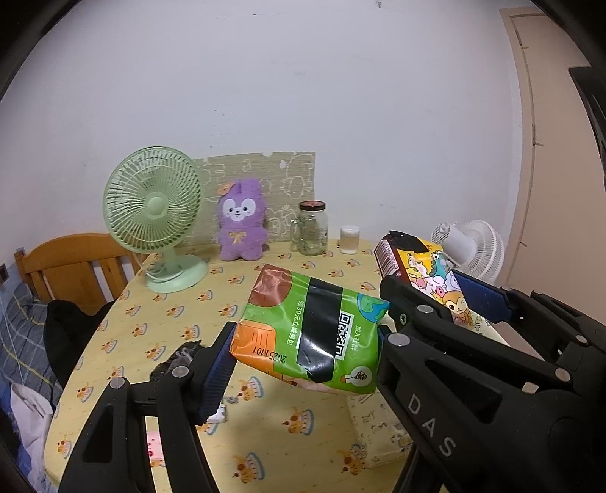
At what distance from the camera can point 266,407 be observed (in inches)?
9.95

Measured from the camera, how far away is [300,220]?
0.613 meters

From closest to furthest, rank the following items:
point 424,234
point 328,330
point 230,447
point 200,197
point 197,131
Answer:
point 328,330 → point 230,447 → point 200,197 → point 197,131 → point 424,234

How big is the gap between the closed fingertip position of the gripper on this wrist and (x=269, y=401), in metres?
0.197

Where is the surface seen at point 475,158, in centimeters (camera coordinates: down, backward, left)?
(-44.0, -69.9, -70.4)

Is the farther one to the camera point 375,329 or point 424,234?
point 424,234

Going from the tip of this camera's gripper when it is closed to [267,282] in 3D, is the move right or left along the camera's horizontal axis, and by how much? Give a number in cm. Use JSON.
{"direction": "left", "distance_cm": 1.9}

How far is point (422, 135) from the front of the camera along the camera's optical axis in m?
0.640

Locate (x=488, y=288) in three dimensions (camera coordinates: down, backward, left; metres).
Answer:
(0.013, -0.102, -0.103)

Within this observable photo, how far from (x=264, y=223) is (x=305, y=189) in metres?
0.161

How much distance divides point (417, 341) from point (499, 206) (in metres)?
1.217

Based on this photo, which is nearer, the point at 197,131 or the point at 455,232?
the point at 197,131

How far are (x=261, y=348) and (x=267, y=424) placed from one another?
204mm

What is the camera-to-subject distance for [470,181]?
74.0 centimetres

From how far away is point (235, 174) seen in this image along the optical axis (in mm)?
616

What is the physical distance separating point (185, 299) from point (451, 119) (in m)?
1.029

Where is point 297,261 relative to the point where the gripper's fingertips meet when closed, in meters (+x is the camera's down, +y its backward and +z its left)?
(-0.046, -0.487, 0.021)

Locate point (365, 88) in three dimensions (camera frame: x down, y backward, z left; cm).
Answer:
(-54.0, -54.8, -18.5)

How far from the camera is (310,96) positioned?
544 millimetres

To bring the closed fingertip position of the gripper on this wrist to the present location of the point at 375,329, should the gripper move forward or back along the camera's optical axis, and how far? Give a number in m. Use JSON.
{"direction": "back", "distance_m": 0.025}

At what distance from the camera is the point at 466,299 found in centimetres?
11.8

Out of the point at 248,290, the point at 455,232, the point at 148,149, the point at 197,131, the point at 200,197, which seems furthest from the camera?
the point at 455,232

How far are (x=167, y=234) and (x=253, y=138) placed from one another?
36.4 cm

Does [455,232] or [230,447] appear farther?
[455,232]

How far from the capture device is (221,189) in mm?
600

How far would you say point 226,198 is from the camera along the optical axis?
0.592 m

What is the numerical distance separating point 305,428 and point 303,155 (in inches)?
25.55
